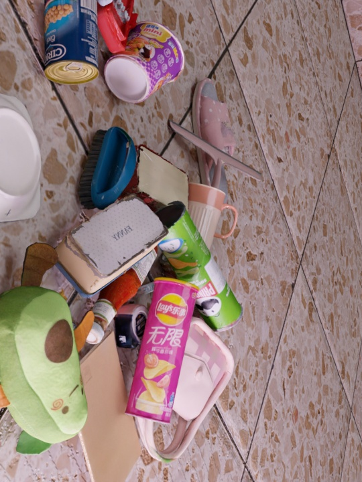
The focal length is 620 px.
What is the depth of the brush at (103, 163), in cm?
91.4
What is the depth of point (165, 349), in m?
0.895
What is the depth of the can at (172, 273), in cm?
109.9
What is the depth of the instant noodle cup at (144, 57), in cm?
98.8
